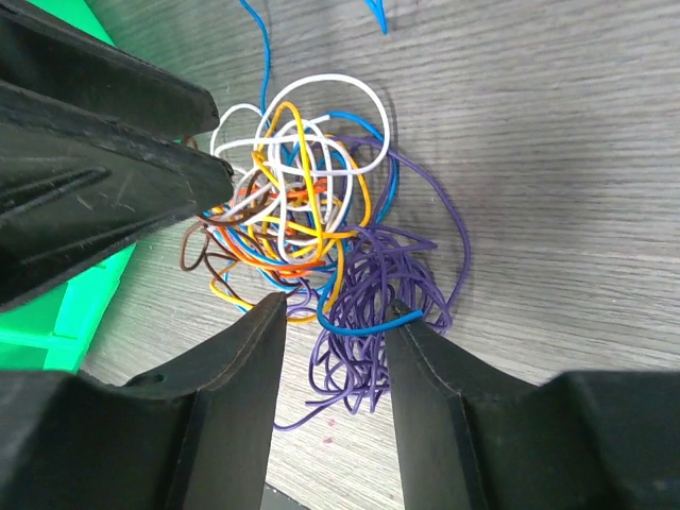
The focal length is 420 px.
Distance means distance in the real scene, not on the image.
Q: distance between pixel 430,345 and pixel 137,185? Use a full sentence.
Pixel 137,185 lies at a distance from pixel 430,345 of about 3.5 inches.

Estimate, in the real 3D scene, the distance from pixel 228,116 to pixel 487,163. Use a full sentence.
The vector from pixel 228,116 to pixel 487,163 has a length of 5.2 inches.

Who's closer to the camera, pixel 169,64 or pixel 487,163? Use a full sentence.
Out of pixel 169,64 and pixel 487,163, closest to the camera is pixel 487,163.

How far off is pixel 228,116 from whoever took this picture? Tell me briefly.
Pixel 228,116 is at a depth of 8.3 inches.

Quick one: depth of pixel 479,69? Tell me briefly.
The depth at pixel 479,69 is 5.4 inches.

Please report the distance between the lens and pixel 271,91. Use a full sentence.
From the viewpoint of this photo, pixel 271,91 is 7.5 inches away.

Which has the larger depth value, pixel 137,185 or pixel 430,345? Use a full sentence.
Of pixel 137,185 and pixel 430,345, the one farther from the camera is pixel 137,185.

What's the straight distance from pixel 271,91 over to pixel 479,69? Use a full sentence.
The segment joining pixel 271,91 and pixel 479,69 has a length of 3.8 inches.

